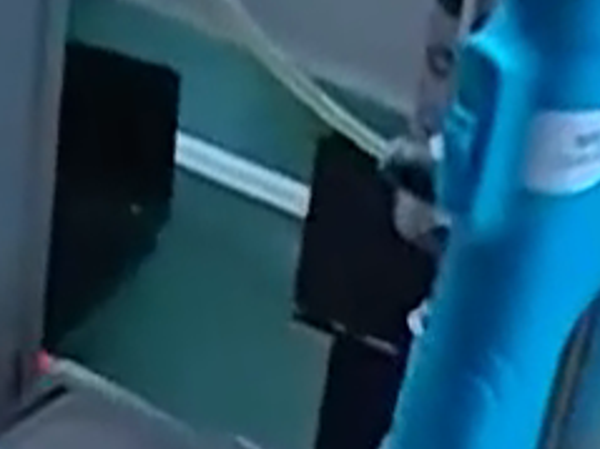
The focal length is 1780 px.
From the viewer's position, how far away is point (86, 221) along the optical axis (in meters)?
1.242

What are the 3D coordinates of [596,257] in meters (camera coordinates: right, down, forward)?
(0.065, 0.007, 0.401)

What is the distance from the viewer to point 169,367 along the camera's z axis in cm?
151.2

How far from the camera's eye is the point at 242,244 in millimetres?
1461

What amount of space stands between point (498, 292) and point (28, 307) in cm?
49.9

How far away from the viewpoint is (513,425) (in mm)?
416

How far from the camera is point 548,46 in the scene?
0.358 metres

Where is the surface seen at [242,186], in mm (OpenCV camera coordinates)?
(-47, -30, 1428)

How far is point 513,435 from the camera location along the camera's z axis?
419 mm

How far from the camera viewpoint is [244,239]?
4.782 feet

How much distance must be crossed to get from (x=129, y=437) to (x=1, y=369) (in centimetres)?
8.8

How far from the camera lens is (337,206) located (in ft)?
3.054

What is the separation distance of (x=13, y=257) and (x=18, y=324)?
0.148 ft

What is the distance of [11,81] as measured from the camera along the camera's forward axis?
75.7 cm

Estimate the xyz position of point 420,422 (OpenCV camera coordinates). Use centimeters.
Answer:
(2.8, 4.7, 42.6)
